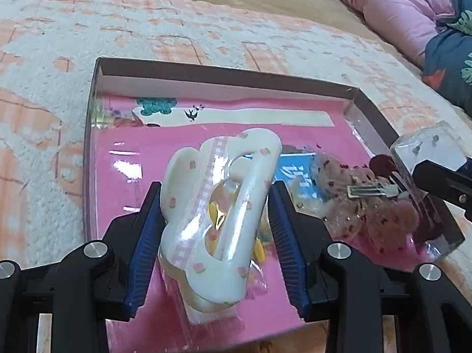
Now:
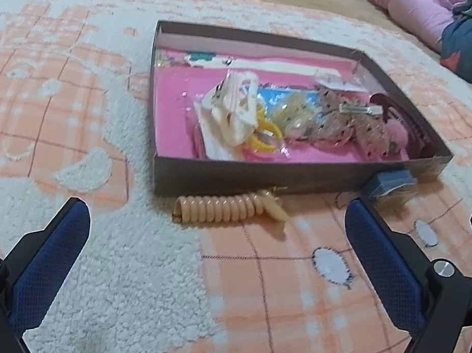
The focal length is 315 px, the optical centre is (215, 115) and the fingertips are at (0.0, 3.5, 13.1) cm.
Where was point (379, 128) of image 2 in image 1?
[395, 216]
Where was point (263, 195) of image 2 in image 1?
out of view
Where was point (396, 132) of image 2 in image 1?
[411, 218]
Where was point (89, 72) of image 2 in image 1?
[3, 145]
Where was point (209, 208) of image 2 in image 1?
out of view
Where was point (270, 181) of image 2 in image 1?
[265, 341]
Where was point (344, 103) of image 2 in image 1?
[352, 182]
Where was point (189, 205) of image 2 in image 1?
out of view
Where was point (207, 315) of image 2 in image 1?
out of view
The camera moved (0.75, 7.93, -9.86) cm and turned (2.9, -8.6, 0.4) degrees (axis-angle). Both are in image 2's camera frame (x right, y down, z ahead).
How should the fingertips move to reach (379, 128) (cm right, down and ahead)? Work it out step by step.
Match in image 1: (395, 216)
Lens distortion: too large to triangulate
Depth by eye ≈ 28.1 cm
Right of the camera ≈ 16.3 cm
Down from the camera ≈ 1.3 cm
Offset = (right, down, depth) − fingertips = (16.3, 1.3, 28.1) − (0.0, 3.5, 13.1) = (16.3, -2.2, 15.0) cm
Between the fingers? no
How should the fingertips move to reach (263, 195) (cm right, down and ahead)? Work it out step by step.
Match in image 1: out of view, so can't triangulate
Depth by eye ≈ 21.2 cm
Right of the camera ≈ 3.3 cm
Down from the camera ≈ 5.6 cm
Offset = (right, down, depth) − fingertips = (3.3, 5.6, 21.2) − (0.0, 3.5, 13.1) = (3.3, 2.1, 8.1) cm
Between the fingers? no
